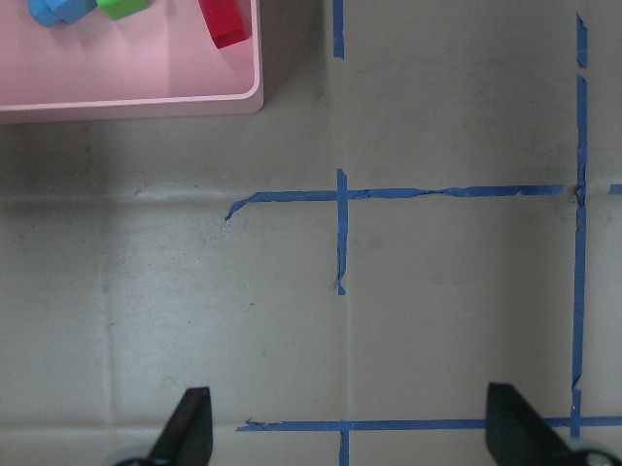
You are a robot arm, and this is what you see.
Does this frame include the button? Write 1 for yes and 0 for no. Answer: 0
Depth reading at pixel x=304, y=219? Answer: 17.9 inches
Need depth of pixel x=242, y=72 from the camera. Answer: 17.5 inches
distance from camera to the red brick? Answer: 16.3 inches
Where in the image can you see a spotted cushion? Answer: The camera can't see the spotted cushion from here.
